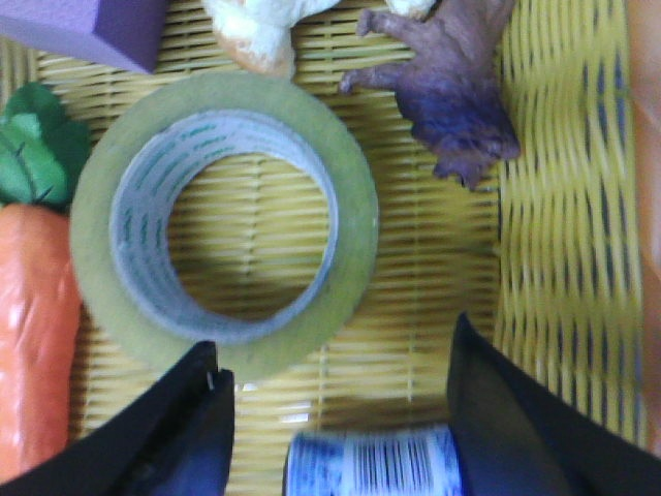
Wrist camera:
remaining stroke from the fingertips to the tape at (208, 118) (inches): 3.7
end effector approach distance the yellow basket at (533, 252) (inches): 3.6
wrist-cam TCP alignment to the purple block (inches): 3.4 to the left, 2.9 up
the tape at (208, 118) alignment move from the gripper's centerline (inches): 1.9 to the left, 1.8 up
